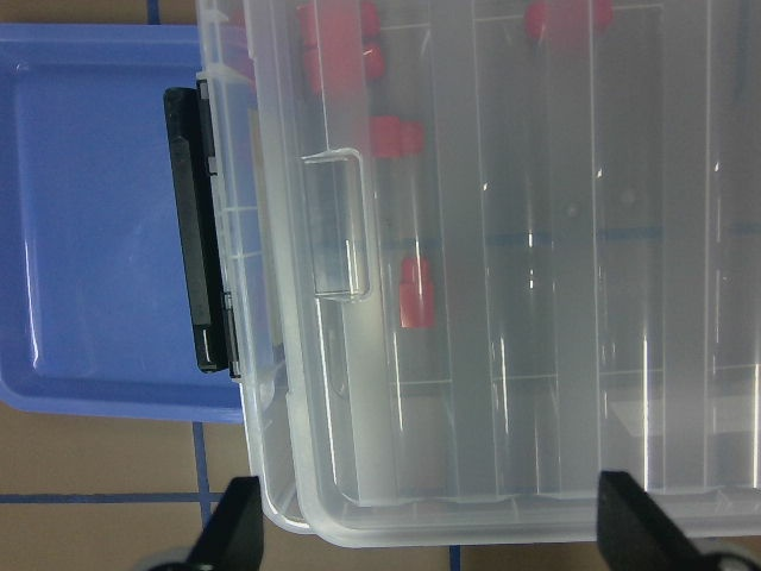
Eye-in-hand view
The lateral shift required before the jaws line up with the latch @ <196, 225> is 5.0 inches to the left.
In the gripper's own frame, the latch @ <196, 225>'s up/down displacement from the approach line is 3.0 inches up.
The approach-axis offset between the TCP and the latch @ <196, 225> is 7.3 inches.
